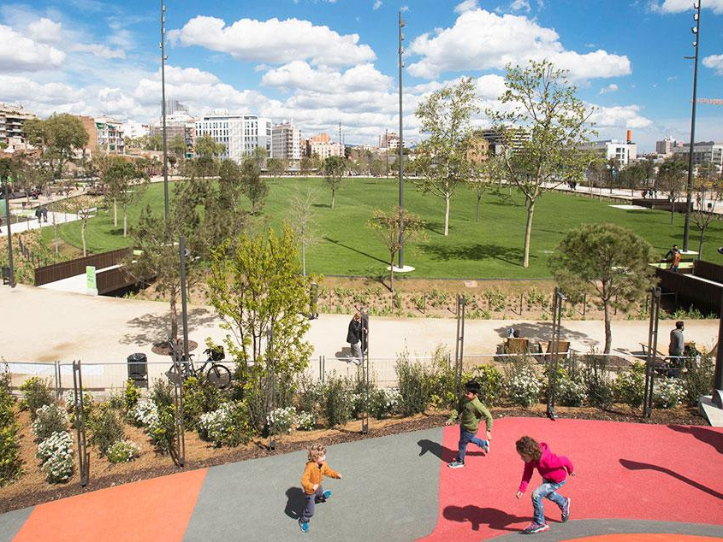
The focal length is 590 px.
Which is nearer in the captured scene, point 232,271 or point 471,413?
point 471,413

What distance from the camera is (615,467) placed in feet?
32.9

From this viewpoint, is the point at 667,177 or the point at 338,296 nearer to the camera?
the point at 338,296

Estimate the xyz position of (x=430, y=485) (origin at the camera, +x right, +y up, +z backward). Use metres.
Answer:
(1.12, -3.46, -9.54)

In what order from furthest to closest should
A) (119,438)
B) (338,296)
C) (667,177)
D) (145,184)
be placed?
(667,177), (145,184), (338,296), (119,438)

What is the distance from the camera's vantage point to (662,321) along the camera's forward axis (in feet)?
70.5

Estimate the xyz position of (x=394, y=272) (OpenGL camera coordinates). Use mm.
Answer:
(1543, -63, -28174)

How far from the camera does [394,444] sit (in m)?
11.1

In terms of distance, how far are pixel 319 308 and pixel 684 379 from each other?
518 inches

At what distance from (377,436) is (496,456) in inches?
92.5

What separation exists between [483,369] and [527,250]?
18.3 meters

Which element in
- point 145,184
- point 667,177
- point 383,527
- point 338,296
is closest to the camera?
point 383,527

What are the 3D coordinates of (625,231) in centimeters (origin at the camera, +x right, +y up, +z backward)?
(746, 112, -1684)

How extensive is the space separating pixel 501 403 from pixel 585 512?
4438 millimetres

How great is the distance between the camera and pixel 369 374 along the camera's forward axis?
1446 cm

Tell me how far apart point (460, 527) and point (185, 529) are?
4.03 metres

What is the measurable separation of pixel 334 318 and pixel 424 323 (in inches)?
128

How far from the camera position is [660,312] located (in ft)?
79.7

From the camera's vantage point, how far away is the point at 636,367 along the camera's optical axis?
44.8 ft

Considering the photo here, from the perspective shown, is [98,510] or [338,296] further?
[338,296]

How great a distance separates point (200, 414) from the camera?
12.3 metres

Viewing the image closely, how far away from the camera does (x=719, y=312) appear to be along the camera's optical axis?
78.2 ft

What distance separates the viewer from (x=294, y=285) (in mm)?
11478
